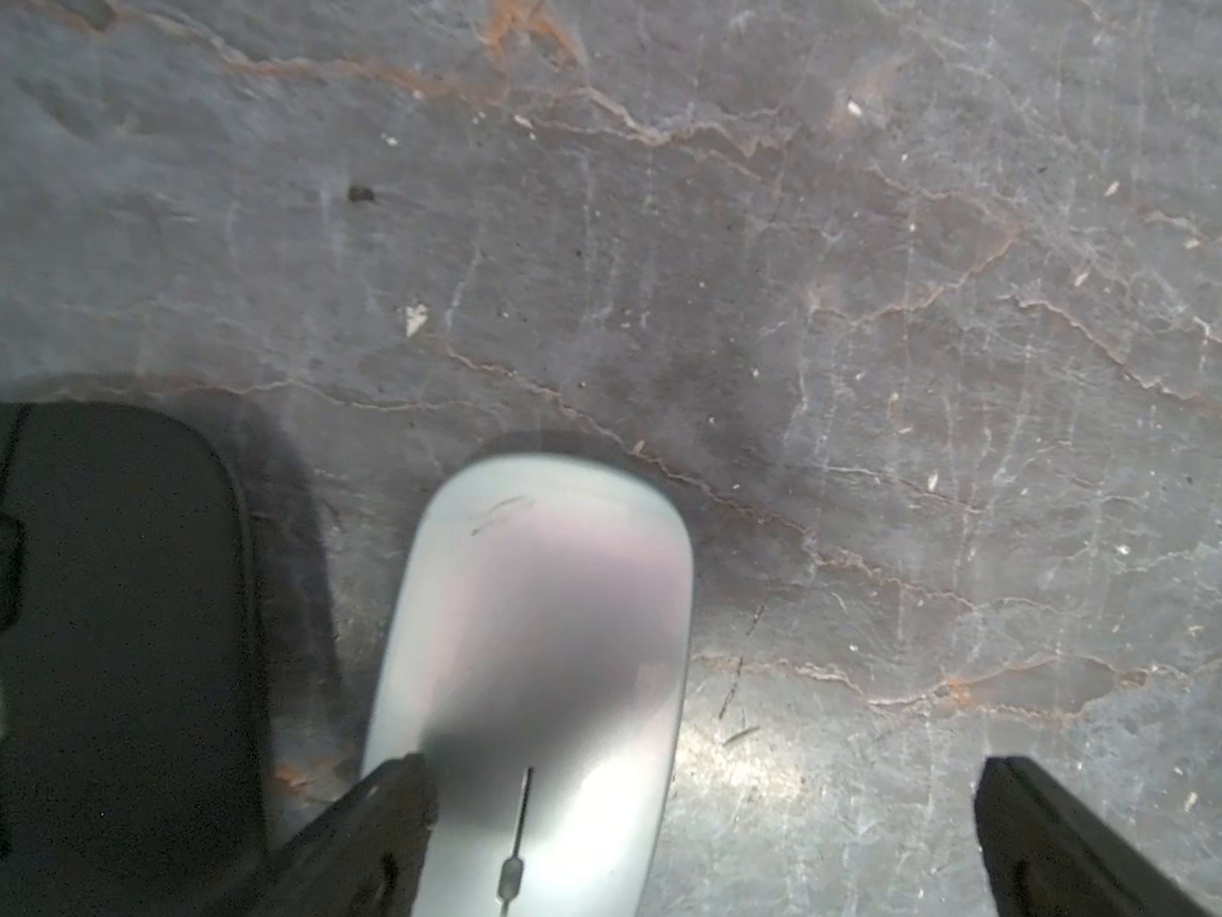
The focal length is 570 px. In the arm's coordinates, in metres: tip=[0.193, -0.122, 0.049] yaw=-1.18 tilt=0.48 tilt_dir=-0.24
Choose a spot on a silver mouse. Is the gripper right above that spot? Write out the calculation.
Silver mouse: pixel (535, 652)
Going straight down, the gripper lands at: (665, 731)
Error right in the image ≈ -0.024 m
Error up in the image ≈ 0.018 m
Image right, in the arm's axes = (cos(yaw), sin(yaw)) = (cos(-1.18), sin(-1.18)) = (0.381, -0.925)
Image up, in the arm's axes = (-sin(yaw), cos(yaw)) = (0.925, 0.381)
Move = error right · image right + error up · image up = -0.024 · (0.381, -0.925) + 0.018 · (0.925, 0.381) = (0.008, 0.029) m
Goal = tip + move = (0.193, -0.122) + (0.008, 0.029) = (0.201, -0.093) m
Length of the move = √(0.008² + 0.029²) = 0.030 m
Lined up (within 0.02 m)? 0.030 ≥ 0.02, so no
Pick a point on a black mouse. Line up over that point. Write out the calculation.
Black mouse: pixel (67, 677)
Going straight down, the gripper lands at: (665, 731)
Error right in the image ≈ -0.091 m
Error up in the image ≈ 0.024 m
Image right, in the arm's axes = (cos(yaw), sin(yaw)) = (cos(-1.18), sin(-1.18)) = (0.381, -0.925)
Image up, in the arm's axes = (-sin(yaw), cos(yaw)) = (0.925, 0.381)
Move = error right · image right + error up · image up = -0.091 · (0.381, -0.925) + 0.024 · (0.925, 0.381) = (-0.012, 0.093) m
Goal = tip + move = (0.193, -0.122) + (-0.012, 0.093) = (0.181, -0.029) m
Length of the move = √((-0.012)² + 0.093²) = 0.094 m
Already lined up (within 0.02 m)? 0.094 ≥ 0.02, so no
